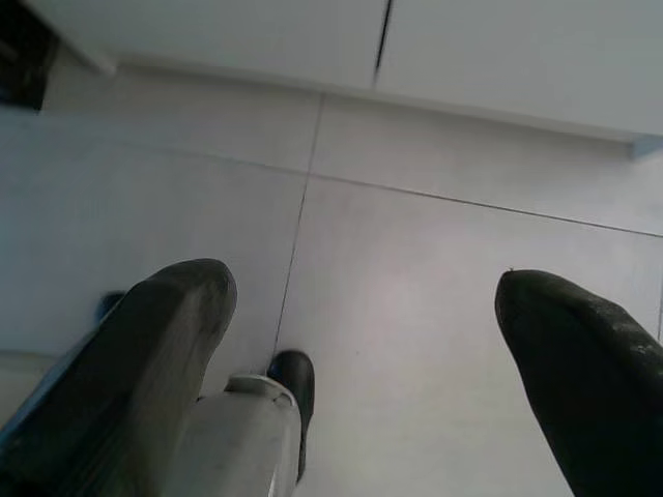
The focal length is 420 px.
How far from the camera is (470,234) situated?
0.65 metres

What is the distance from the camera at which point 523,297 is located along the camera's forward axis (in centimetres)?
8.9

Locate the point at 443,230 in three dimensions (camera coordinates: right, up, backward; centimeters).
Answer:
(17.4, 2.1, -64.9)

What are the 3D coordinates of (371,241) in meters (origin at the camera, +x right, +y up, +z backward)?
(0.061, 0.003, -0.646)

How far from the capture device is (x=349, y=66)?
579 mm

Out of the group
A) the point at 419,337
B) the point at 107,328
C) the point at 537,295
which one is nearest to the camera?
the point at 107,328

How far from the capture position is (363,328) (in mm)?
635

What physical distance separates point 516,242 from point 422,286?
16.5 centimetres

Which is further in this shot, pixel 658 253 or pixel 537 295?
pixel 658 253

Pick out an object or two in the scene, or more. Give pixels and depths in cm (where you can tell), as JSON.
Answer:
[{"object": "tiled floor", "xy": [435, 301], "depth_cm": 63.9}, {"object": "white cabinet", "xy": [310, 40]}]

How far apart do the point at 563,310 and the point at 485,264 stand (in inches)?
23.79

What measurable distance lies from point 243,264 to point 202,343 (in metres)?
0.57

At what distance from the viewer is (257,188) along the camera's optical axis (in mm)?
657

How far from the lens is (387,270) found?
64.2cm

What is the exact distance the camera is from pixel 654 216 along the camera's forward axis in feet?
2.17

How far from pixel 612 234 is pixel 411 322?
13.77 inches

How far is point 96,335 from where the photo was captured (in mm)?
63

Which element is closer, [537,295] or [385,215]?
[537,295]
